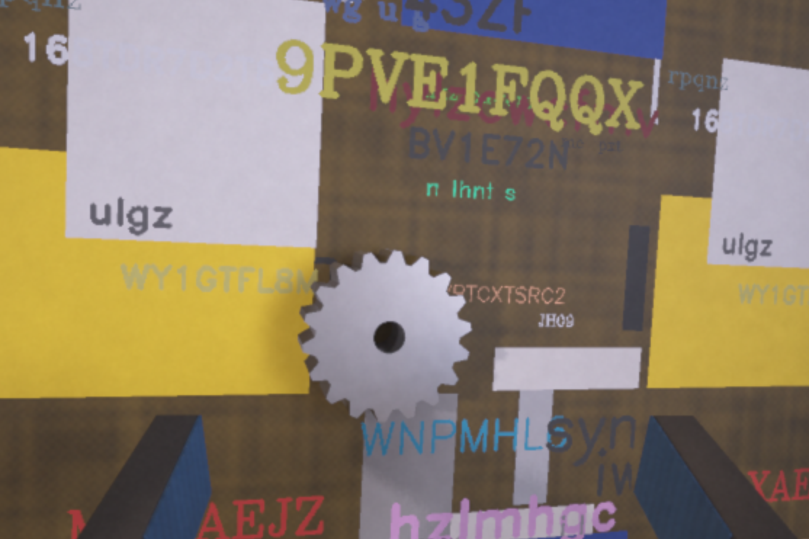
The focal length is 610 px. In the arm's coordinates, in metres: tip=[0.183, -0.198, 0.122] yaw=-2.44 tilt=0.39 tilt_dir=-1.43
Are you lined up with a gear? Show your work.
Gear: at (403, 352)
Going straight down, the gripper lands at: (384, 402)
Gap right in the picture ~ 0.005 m
Gap up in the picture ~ 0.014 m
Picture right, in the arm's axes = (cos(yaw), sin(yaw)) = (cos(-2.44), sin(-2.44)) = (-0.764, -0.645)
Picture up, in the arm's axes = (-sin(yaw), cos(yaw)) = (0.645, -0.764)
Move = gap right * picture right + gap up * picture up = 0.005 * (-0.764, -0.645) + 0.014 * (0.645, -0.764) = (0.005, -0.014) m
Goal = tip + move = (0.183, -0.198) + (0.005, -0.014) = (0.188, -0.212) m
Distance to move = sqrt(0.005**2 + (-0.014)**2) = 0.015 m
Lined up (within 0.02 m)? 0.015 < 0.02, so yes
